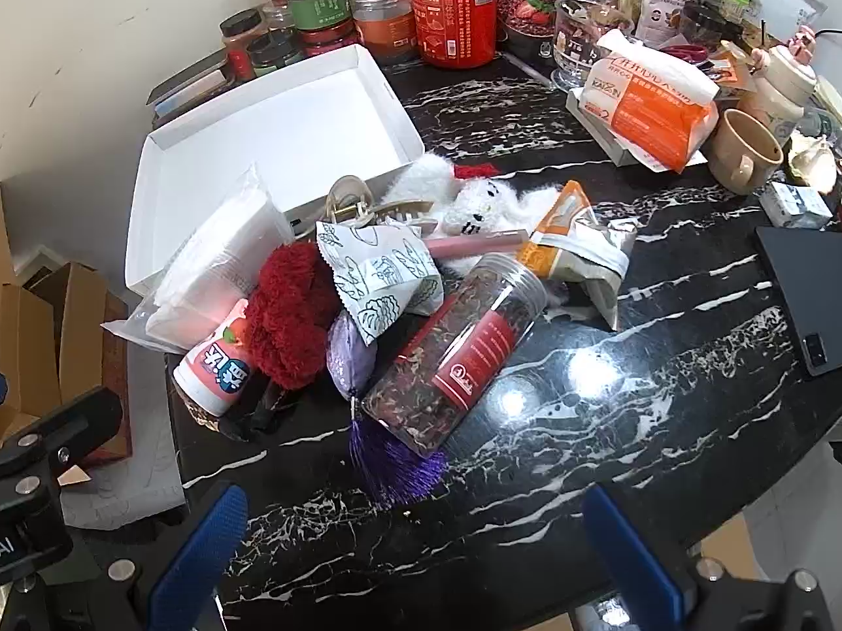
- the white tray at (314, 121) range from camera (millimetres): 398
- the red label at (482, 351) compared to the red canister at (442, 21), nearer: red label
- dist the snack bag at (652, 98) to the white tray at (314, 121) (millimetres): 370
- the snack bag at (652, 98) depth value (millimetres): 274
